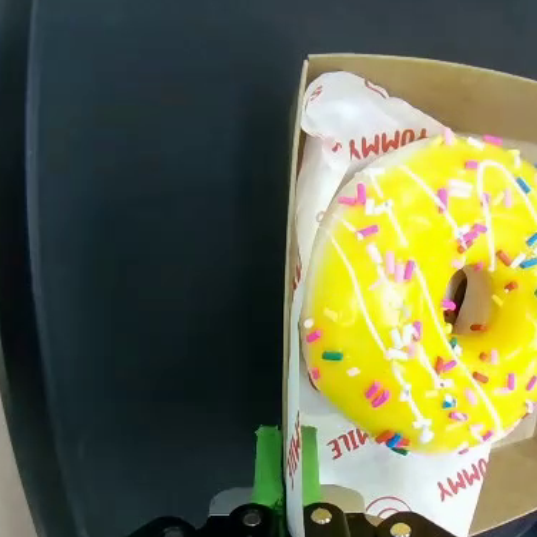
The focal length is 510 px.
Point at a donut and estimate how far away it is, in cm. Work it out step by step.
Position in the image: (442, 315)
Edges: (416, 451), (472, 137)
Apparent size = √((472 − 416)² + (451 − 137)²) = 319 px
Real size ≈ 7.9 cm
Distance from the camera = focal length × real size ÷ apparent size = 510 × 7.9 ÷ 319 = 12.6 cm
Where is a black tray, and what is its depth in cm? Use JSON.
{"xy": [141, 67], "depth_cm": 15.5}
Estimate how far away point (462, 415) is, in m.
0.12
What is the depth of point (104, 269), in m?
0.17
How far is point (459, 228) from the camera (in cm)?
11.3
